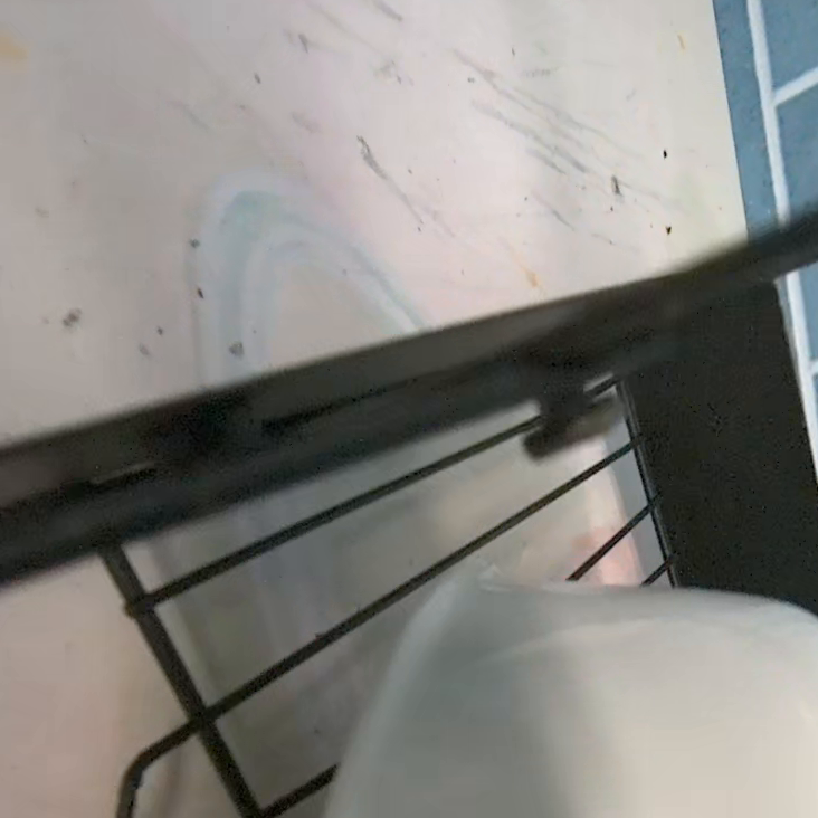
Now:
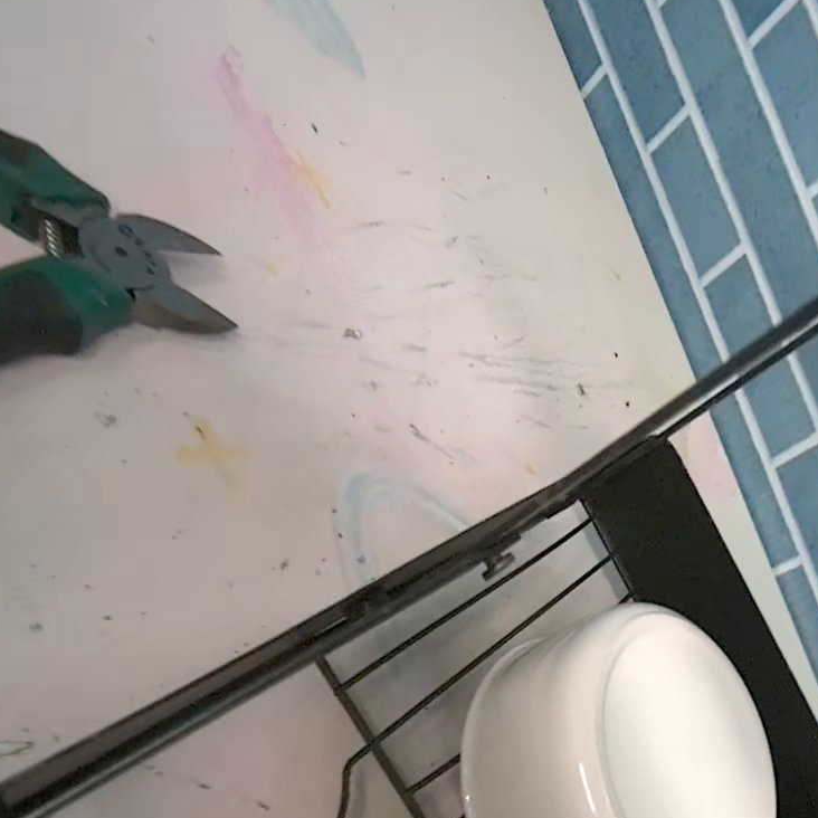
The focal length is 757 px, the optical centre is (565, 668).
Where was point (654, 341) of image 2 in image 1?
[709, 153]
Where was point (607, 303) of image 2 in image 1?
[665, 75]
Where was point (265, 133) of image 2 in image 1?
out of view
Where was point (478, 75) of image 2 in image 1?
out of view
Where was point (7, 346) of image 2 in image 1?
out of view
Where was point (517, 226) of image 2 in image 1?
out of view
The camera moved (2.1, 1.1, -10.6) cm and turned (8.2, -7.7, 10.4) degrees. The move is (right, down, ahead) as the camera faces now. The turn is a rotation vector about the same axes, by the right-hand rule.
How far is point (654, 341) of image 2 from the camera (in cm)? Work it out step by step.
In image 1: (709, 153)
Lens distortion: small, but non-square pixels can throw off triangulation
Estimated depth ≈ 46.4 cm
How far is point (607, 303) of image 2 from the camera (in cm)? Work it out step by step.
In image 1: (665, 75)
Lens distortion: small, but non-square pixels can throw off triangulation
Estimated depth ≈ 43.8 cm
